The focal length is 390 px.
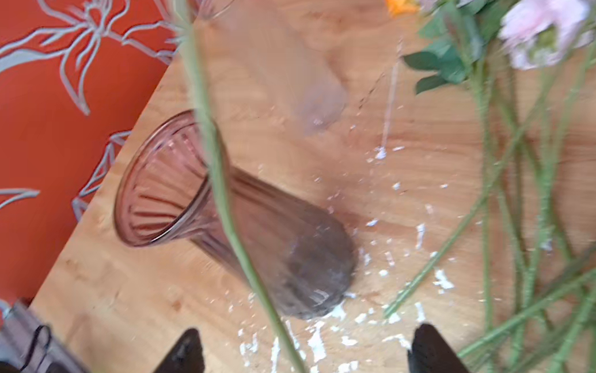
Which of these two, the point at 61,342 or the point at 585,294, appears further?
the point at 61,342

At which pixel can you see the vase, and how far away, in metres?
(295,251), 0.340 metres

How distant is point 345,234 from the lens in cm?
40.4

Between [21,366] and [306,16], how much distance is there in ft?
2.223

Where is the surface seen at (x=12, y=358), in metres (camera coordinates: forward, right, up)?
(0.678, -0.453, -0.249)

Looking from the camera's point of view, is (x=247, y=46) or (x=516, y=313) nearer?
(x=516, y=313)

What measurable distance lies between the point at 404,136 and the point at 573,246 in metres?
0.184

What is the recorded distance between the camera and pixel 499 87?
0.391m

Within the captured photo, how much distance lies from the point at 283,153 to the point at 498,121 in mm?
269

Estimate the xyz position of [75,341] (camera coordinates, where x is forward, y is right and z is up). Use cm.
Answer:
(60.6, -31.8, -20.1)

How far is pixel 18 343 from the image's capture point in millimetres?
683

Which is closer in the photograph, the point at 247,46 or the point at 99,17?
the point at 247,46

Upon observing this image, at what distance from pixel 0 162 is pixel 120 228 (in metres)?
0.574

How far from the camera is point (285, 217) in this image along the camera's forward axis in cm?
33.0

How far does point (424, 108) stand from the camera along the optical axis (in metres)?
0.431

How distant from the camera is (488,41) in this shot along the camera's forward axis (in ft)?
1.262

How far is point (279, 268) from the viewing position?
1.101 ft

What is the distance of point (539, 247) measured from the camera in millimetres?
314
